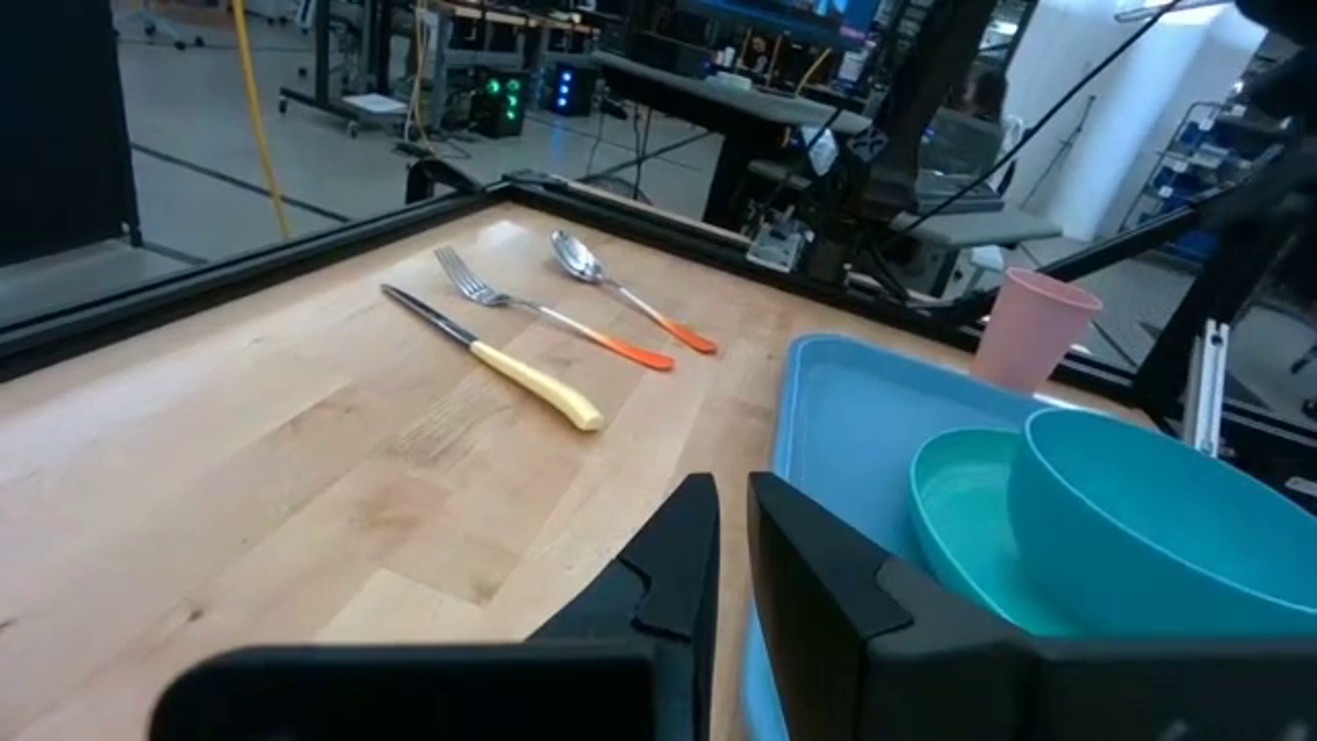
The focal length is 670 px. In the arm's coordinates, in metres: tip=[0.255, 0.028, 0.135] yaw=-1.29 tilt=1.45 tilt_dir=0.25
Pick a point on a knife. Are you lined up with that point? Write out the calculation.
Knife: at (538, 381)
Going straight down, the gripper lands: below the image
Error right in the image ≈ -0.056 m
Error up in the image ≈ 0.294 m
Image right, in the arm's axes = (cos(yaw), sin(yaw)) = (cos(-1.29), sin(-1.29)) = (0.277, -0.961)
Image up, in the arm's axes = (-sin(yaw), cos(yaw)) = (0.961, 0.277)
Move = error right × image right + error up × image up = -0.056 × (0.277, -0.961) + 0.294 × (0.961, 0.277) = (0.267, 0.135) m
New position = tip + move = (0.255, 0.028) + (0.267, 0.135) = (0.522, 0.163) m
Distance to move = √(0.267² + 0.135²) = 0.299 m
Lined up (within 0.02 m)? 0.299 ≥ 0.02, so no
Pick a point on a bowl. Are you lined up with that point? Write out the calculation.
Bowl: at (1132, 548)
Going straight down, the gripper lands: below the image
Error right in the image ≈ 0.235 m
Error up in the image ≈ 0.146 m
Image right, in the arm's axes = (cos(yaw), sin(yaw)) = (cos(-1.29), sin(-1.29)) = (0.277, -0.961)
Image up, in the arm's axes = (-sin(yaw), cos(yaw)) = (0.961, 0.277)
Move = error right × image right + error up × image up = 0.235 × (0.277, -0.961) + 0.146 × (0.961, 0.277) = (0.205, -0.185) m
New position = tip + move = (0.255, 0.028) + (0.205, -0.185) = (0.460, -0.157) m
Distance to move = √(0.205² + (-0.185)²) = 0.276 m
Lined up (within 0.02 m)? 0.276 ≥ 0.02, so no
